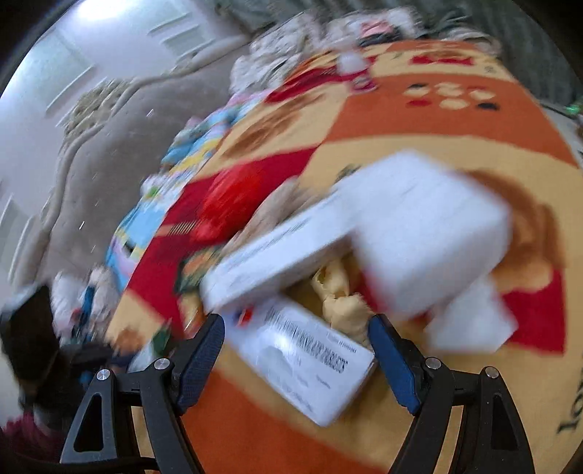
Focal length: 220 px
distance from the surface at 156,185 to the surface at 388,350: 115.8 cm
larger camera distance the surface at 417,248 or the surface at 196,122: The surface at 196,122
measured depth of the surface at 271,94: 50.6 cm
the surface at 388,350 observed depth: 8.5 cm
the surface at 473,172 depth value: 13.0 cm
